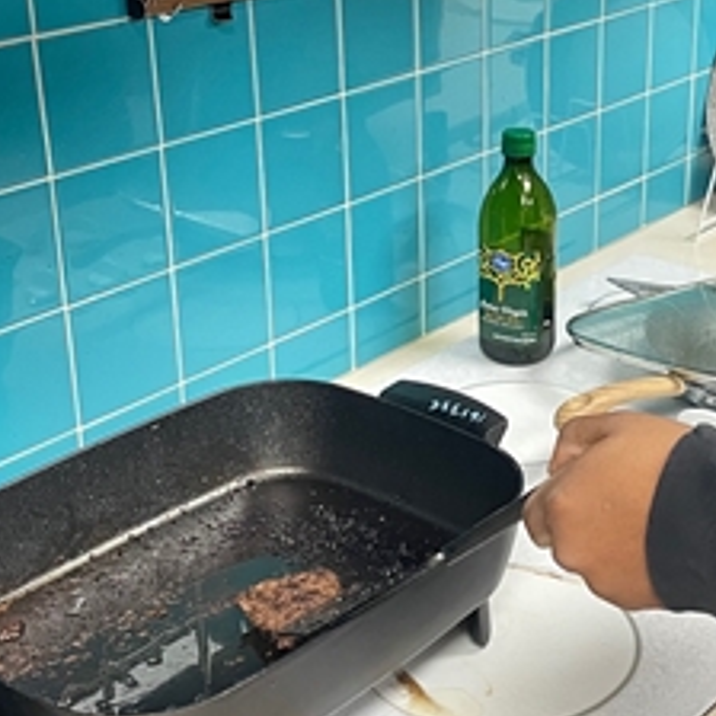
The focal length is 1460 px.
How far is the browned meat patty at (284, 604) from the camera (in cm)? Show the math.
Edge pixels: (241, 613), (343, 588)
Actual size ≈ 7.3 cm
Apparent size = √((343 - 241)² + (613 - 588)²) = 105 px
Depth = focal length × actual size / apparent size = 1460 × 7.3 / 105 = 101.5 cm
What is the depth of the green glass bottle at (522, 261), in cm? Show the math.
Edge pixels: (519, 127), (516, 367)
Actual size ≈ 24.0 cm
Apparent size = √((519 - 516)² + (367 - 127)²) = 240 px
Depth = focal length × actual size / apparent size = 1460 × 24.0 / 240 = 146.0 cm
